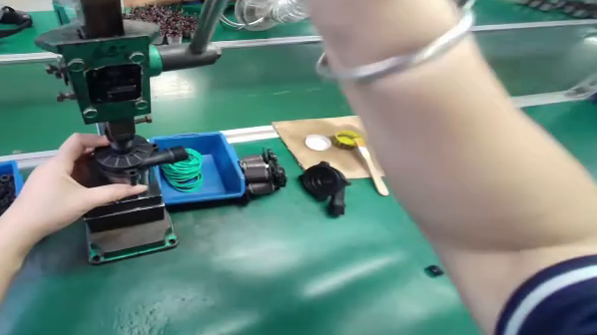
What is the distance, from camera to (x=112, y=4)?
0.421 ft

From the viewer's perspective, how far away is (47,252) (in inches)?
14.11

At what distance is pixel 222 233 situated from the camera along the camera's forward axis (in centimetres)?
45.6

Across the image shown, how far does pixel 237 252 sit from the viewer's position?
0.44 metres

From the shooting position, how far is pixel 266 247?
0.46 m

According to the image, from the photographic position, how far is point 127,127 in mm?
234

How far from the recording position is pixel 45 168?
23.2 cm

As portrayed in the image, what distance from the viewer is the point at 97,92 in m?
0.18

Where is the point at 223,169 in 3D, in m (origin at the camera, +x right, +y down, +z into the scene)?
(-0.109, 0.007, 0.492)

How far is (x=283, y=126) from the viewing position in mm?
630

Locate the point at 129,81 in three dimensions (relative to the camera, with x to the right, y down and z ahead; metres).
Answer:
(-0.108, -0.074, 0.183)

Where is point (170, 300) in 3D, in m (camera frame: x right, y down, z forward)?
(-0.145, 0.200, 0.383)
